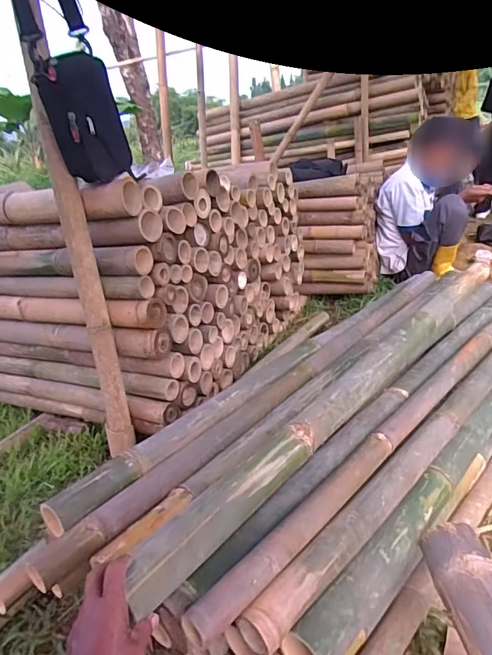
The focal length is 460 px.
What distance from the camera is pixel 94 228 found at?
46.92 inches

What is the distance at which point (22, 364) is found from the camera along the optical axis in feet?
5.183

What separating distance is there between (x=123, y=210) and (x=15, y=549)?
85.7 cm

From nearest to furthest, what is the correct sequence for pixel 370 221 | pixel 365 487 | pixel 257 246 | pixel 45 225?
pixel 365 487 < pixel 45 225 < pixel 257 246 < pixel 370 221

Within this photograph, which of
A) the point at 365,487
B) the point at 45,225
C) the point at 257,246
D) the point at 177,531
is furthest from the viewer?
the point at 257,246

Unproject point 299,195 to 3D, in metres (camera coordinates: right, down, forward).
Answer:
(0.264, -0.658, 2.269)

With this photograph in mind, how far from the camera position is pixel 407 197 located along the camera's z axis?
7.974ft

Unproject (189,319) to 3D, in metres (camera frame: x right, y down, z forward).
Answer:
(-0.170, -0.023, 1.379)

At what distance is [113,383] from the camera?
1.277 metres

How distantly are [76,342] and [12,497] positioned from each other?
1.528 ft

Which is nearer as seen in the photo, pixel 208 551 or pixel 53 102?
pixel 208 551

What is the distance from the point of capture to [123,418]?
131.4cm

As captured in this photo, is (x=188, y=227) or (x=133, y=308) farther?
(x=188, y=227)

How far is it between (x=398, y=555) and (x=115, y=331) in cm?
88.0

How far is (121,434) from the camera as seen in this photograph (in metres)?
1.317

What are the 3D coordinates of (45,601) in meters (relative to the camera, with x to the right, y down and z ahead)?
(-0.405, 0.553, 0.919)

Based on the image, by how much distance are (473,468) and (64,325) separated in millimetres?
1191

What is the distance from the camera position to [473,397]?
43.38 inches

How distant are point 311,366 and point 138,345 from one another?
474mm

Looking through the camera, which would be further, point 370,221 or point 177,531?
point 370,221

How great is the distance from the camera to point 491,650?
61.1 cm

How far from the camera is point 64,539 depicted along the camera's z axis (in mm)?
697

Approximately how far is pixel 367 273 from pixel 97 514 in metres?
1.921
